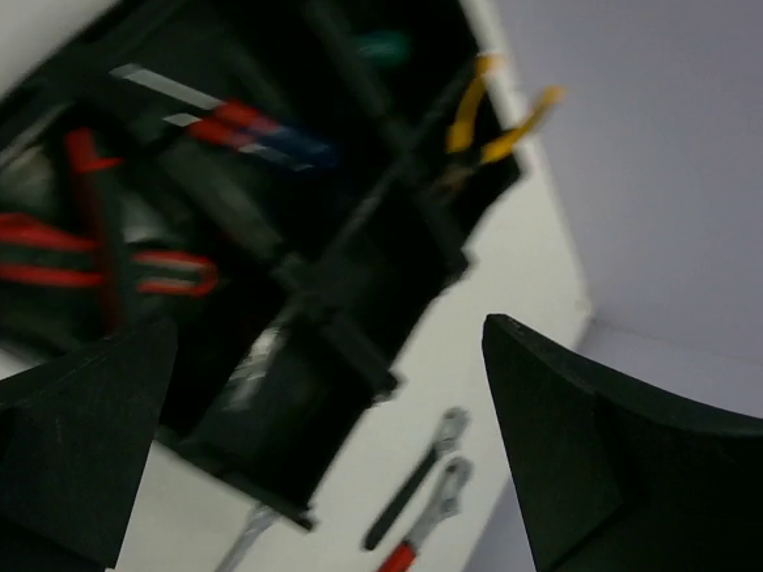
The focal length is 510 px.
| fingertips → the small silver wrench located at (255, 526) | 34 cm. |
